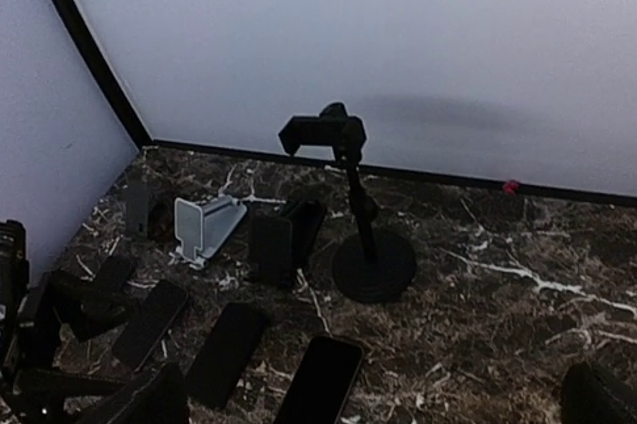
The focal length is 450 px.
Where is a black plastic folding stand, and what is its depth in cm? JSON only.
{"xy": [284, 236], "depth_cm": 58.4}
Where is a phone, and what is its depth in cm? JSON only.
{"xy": [325, 377], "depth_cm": 48.4}
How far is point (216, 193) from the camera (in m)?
0.755
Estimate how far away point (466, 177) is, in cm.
69.5
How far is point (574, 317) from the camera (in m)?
0.485
